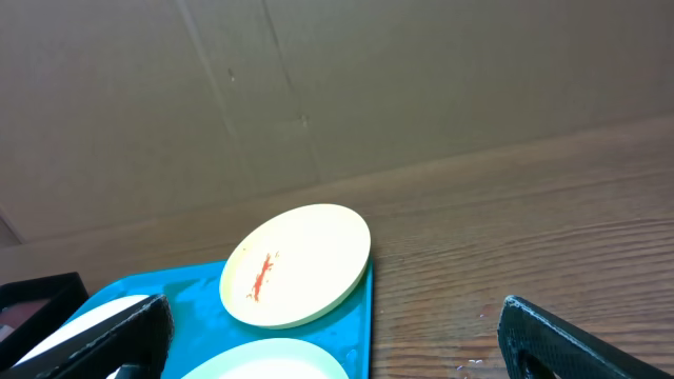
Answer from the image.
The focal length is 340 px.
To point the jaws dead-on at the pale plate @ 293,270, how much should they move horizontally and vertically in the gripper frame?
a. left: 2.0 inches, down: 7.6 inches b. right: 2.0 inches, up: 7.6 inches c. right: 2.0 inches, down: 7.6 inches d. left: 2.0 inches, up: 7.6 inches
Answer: a. left: 2.0 inches, down: 7.6 inches
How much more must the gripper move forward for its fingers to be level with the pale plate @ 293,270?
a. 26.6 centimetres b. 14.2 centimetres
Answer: a. 26.6 centimetres
